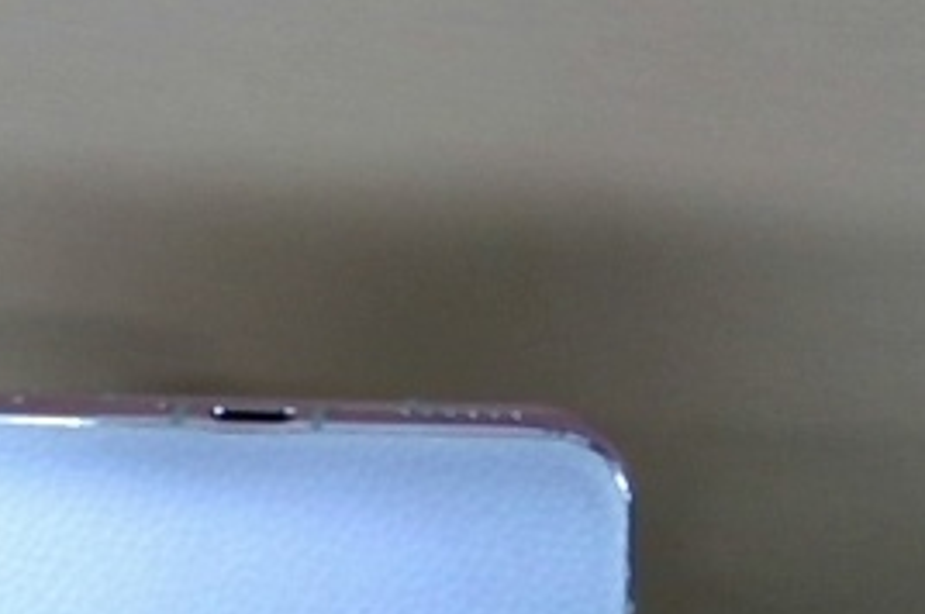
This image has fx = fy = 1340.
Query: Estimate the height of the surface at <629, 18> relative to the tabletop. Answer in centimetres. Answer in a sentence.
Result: Measured up from the tabletop, the surface at <629, 18> is at 0.0cm.
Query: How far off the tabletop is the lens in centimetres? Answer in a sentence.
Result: The lens's height over the tabletop is 18.9cm.
